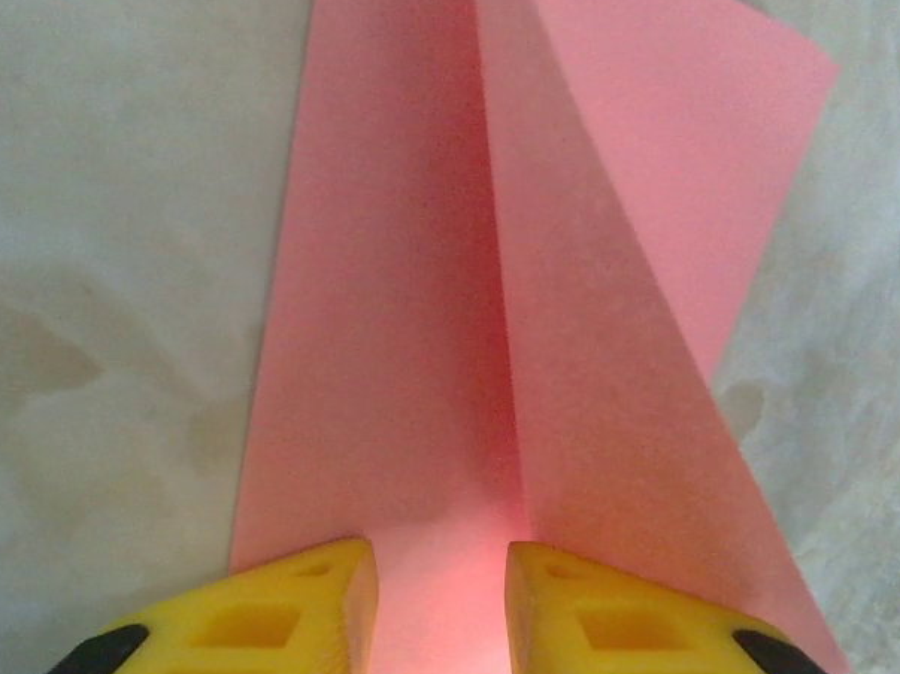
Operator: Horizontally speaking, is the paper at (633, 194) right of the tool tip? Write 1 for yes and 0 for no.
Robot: 1
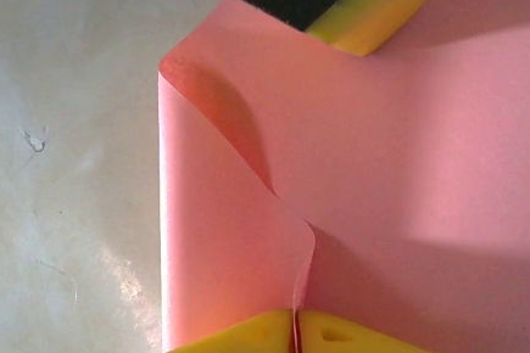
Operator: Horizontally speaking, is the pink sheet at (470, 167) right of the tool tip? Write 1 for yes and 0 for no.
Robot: 1
